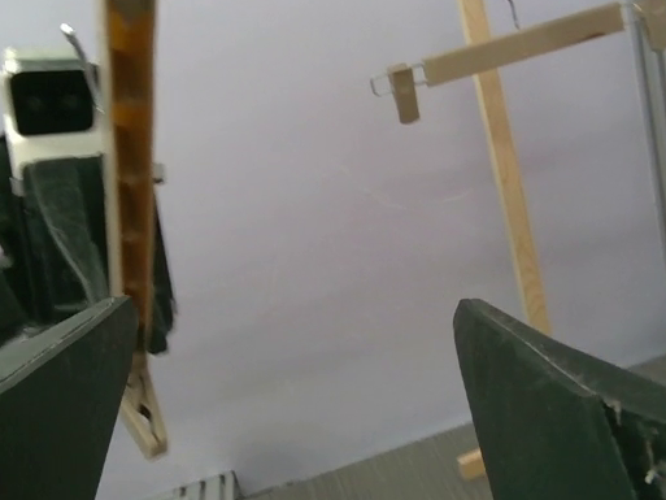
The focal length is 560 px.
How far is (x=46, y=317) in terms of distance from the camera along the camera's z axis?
356 millimetres

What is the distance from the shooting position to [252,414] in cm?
80.8

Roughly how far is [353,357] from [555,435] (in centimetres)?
73.3

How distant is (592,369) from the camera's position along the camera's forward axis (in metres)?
0.097

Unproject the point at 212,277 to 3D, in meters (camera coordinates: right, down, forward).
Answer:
(-0.164, 0.037, 0.756)

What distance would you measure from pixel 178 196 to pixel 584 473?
0.693 m

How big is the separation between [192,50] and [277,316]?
14.52 inches

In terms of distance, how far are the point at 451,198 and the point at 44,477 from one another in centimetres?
73.8

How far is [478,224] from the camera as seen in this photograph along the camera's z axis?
2.651ft

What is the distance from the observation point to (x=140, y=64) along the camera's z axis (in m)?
0.161

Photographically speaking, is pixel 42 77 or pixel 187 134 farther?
pixel 187 134

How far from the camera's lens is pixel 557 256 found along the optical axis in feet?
2.757

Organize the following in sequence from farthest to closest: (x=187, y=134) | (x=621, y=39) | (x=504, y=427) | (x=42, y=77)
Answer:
(x=621, y=39) > (x=187, y=134) > (x=42, y=77) > (x=504, y=427)

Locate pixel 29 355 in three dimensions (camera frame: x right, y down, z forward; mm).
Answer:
(-54, 19, 97)

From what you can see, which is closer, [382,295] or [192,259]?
[192,259]

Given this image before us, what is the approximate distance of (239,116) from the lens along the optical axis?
71.9 centimetres

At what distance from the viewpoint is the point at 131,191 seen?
0.185 m

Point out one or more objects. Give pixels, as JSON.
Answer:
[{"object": "bare wooden hanger", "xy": [129, 118]}]
